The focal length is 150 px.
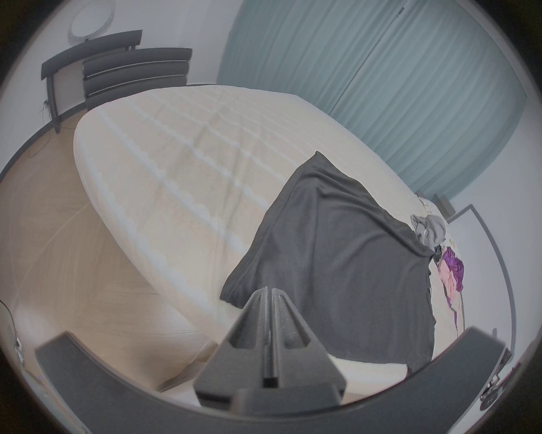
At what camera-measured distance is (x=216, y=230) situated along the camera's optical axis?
0.557 ft

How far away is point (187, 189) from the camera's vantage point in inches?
7.14

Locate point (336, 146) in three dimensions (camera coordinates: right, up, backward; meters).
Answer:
(0.277, 0.296, -0.547)

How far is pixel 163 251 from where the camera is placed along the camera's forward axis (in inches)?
5.33

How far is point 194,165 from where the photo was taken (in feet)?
0.676

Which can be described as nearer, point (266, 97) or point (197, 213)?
point (197, 213)

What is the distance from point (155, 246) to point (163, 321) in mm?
453

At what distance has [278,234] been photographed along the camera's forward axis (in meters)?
0.197

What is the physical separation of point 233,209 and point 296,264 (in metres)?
0.110

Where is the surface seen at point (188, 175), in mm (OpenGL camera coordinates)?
(-118, 61, -193)

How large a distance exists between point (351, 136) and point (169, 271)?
1.237 meters

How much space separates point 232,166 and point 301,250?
6.87 inches

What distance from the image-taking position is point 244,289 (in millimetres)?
144

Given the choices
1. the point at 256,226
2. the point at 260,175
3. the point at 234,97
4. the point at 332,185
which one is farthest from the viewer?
the point at 234,97

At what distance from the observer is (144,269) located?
13.2 centimetres

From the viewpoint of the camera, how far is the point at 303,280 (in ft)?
0.565

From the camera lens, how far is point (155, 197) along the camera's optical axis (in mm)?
156

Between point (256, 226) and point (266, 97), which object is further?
point (266, 97)

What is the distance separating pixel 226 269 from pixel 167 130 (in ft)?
0.916

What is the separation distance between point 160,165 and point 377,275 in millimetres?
413

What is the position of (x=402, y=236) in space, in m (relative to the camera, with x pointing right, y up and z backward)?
(0.389, -0.058, -0.337)

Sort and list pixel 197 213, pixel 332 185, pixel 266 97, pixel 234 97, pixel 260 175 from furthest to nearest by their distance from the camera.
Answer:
pixel 266 97
pixel 234 97
pixel 332 185
pixel 260 175
pixel 197 213

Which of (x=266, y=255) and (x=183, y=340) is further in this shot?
(x=183, y=340)
